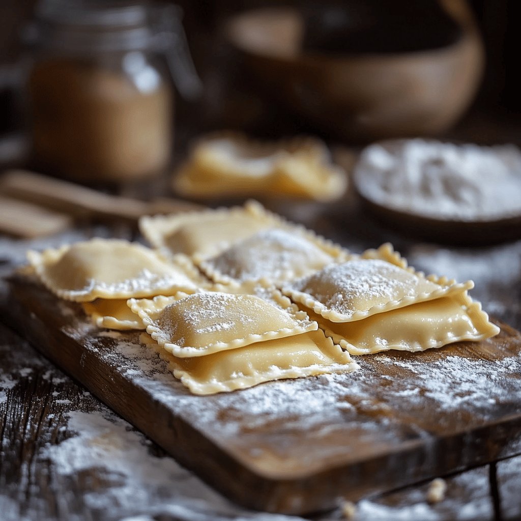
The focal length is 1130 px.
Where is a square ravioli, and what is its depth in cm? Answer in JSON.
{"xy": [262, 363], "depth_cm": 38.7}
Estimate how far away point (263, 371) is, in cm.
38.6
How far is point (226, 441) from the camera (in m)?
0.350
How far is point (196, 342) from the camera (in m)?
0.385
